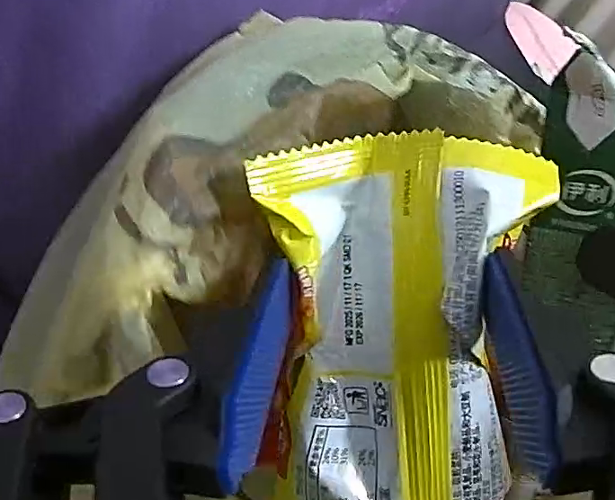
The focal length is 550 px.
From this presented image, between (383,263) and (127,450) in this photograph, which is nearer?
(127,450)

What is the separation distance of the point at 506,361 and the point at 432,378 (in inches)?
0.80

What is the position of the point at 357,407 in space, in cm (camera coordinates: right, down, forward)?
(1.0, 3.4, 11.5)

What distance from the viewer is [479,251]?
115mm

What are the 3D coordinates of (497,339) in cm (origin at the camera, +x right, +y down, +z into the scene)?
(3.6, 1.8, 10.3)

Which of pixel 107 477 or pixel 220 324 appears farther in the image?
pixel 220 324

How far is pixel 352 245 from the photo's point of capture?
119 millimetres

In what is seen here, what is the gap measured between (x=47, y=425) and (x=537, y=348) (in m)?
0.081

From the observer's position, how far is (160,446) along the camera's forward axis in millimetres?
73

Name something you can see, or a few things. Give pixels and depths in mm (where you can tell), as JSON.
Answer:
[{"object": "pale yellow trash bag", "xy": [105, 281]}, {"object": "carton", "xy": [591, 189]}, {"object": "yellow snack packet", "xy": [393, 352], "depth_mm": 116}]

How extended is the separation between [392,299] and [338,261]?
0.014 m

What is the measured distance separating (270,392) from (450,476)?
0.145 ft

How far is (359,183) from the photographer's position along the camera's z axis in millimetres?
119

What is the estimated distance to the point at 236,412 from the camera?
0.083 meters

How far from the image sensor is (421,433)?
11.2cm

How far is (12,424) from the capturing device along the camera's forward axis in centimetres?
7.5

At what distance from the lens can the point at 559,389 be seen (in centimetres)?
7.6
